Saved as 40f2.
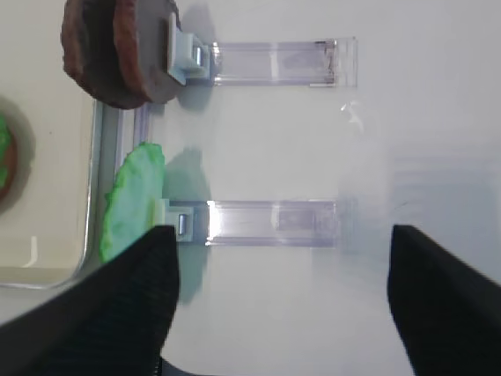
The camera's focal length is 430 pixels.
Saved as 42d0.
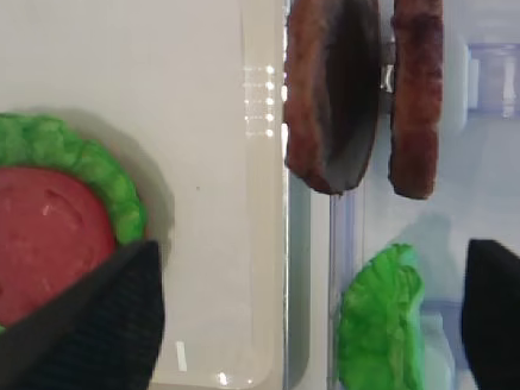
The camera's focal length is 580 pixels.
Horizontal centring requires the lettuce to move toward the left.
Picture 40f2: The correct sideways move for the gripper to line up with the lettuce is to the left.
